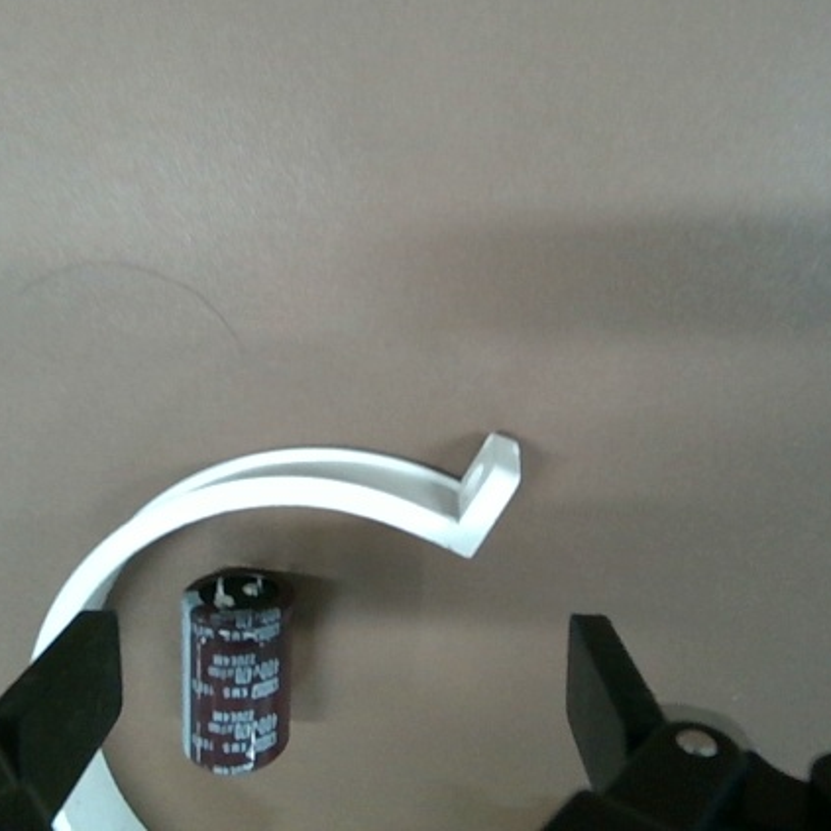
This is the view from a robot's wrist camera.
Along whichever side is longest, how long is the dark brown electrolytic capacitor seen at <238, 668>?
Approx. 5.3 centimetres.

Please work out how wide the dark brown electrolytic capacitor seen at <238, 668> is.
Approx. 2.8 centimetres.

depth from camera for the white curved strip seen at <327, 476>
Approx. 19.4 centimetres.

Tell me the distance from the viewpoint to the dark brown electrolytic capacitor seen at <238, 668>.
Approx. 19.9 centimetres.

